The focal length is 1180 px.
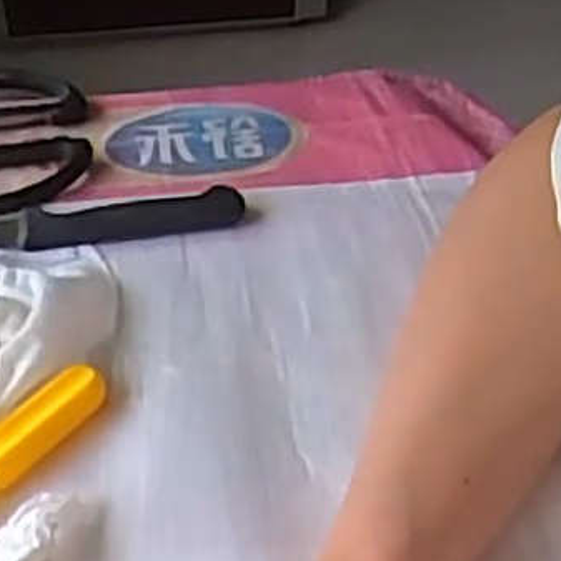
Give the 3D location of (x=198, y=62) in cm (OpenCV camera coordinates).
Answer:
(-14.0, -37.2, 201.7)

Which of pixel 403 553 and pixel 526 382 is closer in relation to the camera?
pixel 403 553

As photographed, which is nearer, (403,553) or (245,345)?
(403,553)

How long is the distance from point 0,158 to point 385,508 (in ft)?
0.884

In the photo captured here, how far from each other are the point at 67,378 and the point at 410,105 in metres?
0.241

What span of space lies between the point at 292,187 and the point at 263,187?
0.013 metres

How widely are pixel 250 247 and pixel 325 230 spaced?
3.6cm

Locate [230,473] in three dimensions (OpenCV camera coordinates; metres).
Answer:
(-0.018, 0.069, 0.421)

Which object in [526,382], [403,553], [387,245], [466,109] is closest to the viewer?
[403,553]

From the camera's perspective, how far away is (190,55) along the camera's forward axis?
2005 millimetres

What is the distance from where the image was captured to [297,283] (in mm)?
492

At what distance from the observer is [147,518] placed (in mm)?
404

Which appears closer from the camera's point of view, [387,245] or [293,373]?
[293,373]

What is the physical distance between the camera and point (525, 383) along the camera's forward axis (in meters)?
0.393

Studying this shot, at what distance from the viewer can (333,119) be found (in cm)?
57.0

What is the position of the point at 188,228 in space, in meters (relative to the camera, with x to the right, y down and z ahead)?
(-0.040, -0.022, 0.511)

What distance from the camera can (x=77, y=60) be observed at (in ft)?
6.362

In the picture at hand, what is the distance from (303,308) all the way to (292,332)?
14 millimetres

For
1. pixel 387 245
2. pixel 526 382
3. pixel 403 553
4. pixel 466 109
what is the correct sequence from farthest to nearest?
pixel 466 109 → pixel 387 245 → pixel 526 382 → pixel 403 553

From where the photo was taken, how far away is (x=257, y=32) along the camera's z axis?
6.720 feet

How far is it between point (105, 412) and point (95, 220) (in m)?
0.101

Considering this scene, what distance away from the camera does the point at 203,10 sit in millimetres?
2867

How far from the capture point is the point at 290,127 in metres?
0.563
